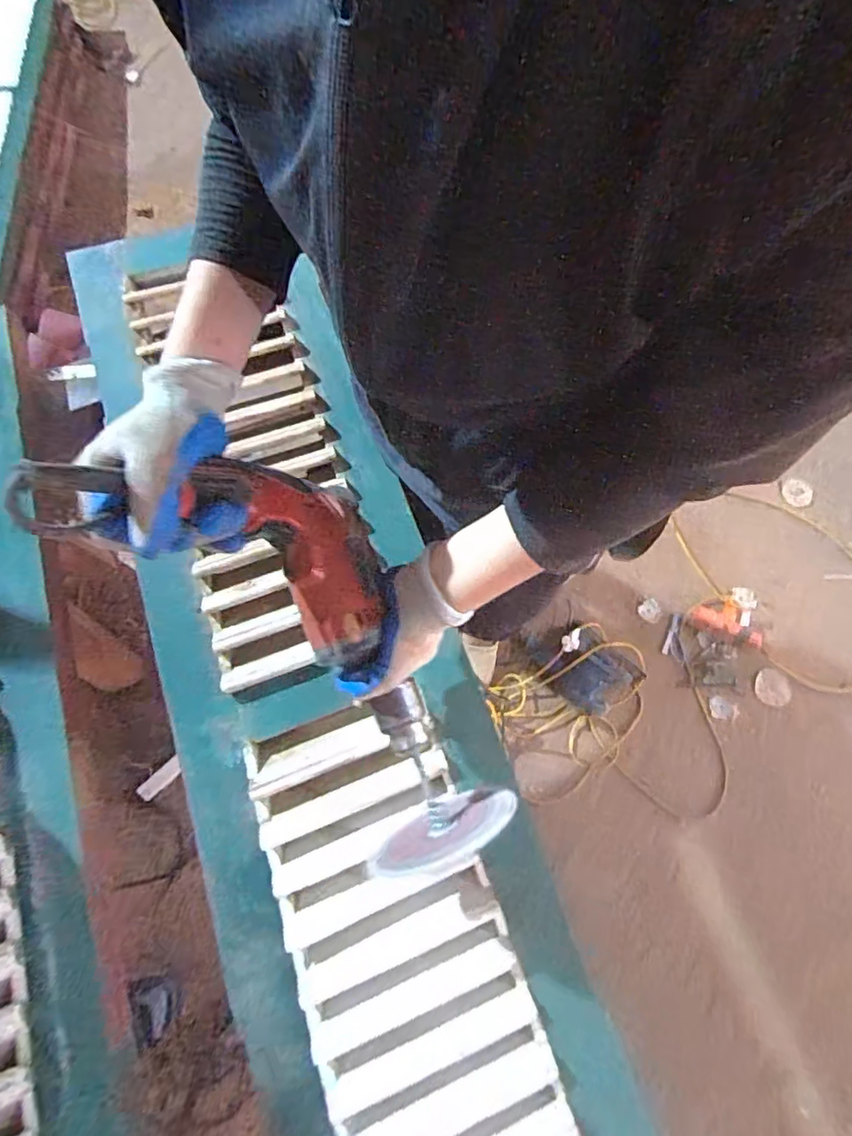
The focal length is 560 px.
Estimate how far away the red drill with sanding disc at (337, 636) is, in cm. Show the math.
Endpoints: (34, 463), (453, 876)
Real size ≈ 44.1 cm
Size in pixels = √((453 - 34)² + (876 - 463)²) = 588 px
Distance = focal length · real size / size in pixels = 560 · 44.1 / 588 = 42.0 cm
